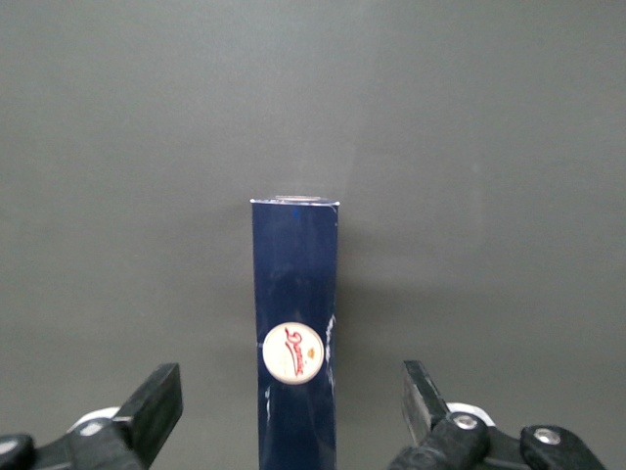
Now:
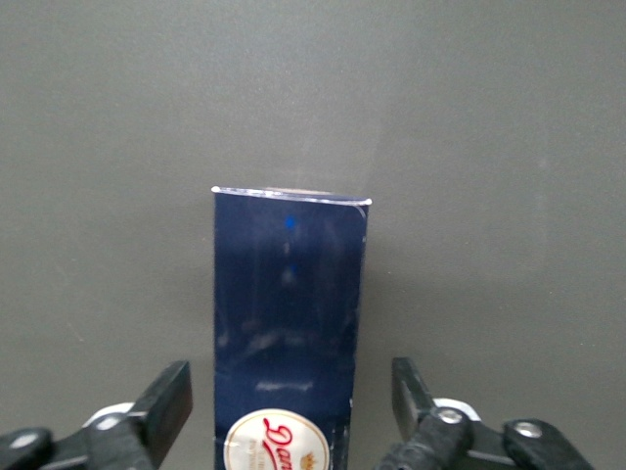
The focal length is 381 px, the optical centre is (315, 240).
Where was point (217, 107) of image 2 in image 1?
[236, 139]
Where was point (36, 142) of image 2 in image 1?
[107, 172]
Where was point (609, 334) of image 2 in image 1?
[535, 291]
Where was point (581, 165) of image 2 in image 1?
[504, 167]
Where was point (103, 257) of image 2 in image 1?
[157, 252]
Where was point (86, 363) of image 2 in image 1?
[147, 332]
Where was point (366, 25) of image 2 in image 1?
[340, 76]
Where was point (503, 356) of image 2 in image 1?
[457, 312]
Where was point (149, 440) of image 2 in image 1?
on the gripper
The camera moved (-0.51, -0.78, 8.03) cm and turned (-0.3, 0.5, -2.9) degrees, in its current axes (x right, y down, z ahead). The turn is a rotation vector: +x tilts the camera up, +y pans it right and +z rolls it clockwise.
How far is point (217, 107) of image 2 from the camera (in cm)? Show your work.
Same point in image 1: (236, 139)
Lens distortion: small
Corrected for the turn = (236, 139) rotated by (0.3, -0.5, 2.9) degrees = (238, 133)
Shift in y = 133 - 107 = 26 px
Pixels from centre = 133 - 240 = -107 px
Depth = (focal length * move down - pixels from centre * move ahead) / shift = (381 * (-0.78) - (-107) * 8.03) / 26 = (-297.18 - (-859.21)) / 26 = 562.03 / 26 = 21.6 cm
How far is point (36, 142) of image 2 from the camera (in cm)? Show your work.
Same point in image 1: (107, 172)
Lens distortion: small
Corrected for the turn = (107, 172) rotated by (0.3, -0.5, 2.9) degrees = (106, 159)
Shift in x = 106 - 36 = 70 px
Pixels from centre = 106 - 315 = -209 px
Depth = (focal length * move right - pixels from centre * move ahead) / shift = (381 * (-0.51) - (-209) * 8.03) / 70 = (-194.31 - (-1678.27)) / 70 = 1483.96 / 70 = 21.2 cm
